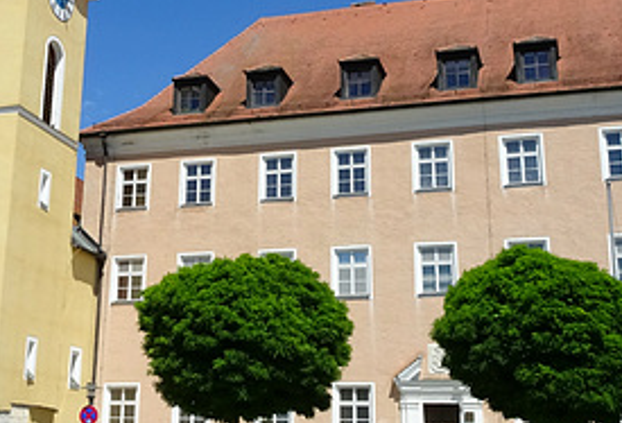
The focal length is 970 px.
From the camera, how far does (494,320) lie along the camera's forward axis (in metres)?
19.5

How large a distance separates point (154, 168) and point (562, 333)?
16.7 m

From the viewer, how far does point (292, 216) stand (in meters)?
30.4

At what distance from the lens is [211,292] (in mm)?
21388

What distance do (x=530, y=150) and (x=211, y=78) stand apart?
11.3m

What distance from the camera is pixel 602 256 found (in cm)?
2794

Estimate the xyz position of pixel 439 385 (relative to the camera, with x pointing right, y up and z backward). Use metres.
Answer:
(3.56, -4.85, -27.67)

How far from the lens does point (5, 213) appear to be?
82.2 ft

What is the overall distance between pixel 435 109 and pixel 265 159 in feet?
18.3

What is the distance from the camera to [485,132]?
29.6 m

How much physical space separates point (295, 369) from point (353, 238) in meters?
9.32

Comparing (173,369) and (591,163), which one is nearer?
(173,369)

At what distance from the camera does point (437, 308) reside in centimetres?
2853

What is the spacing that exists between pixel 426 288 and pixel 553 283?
31.3ft

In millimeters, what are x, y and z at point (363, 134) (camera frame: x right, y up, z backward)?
(1605, 2428, -30504)

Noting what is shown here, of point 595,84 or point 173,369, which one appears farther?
point 595,84

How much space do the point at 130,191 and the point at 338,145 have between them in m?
7.15

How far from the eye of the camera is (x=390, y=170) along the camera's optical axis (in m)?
30.1

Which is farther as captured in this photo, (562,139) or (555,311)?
(562,139)

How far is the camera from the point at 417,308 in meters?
28.8

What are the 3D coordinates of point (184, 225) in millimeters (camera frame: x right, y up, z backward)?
(-4112, -433, -31070)
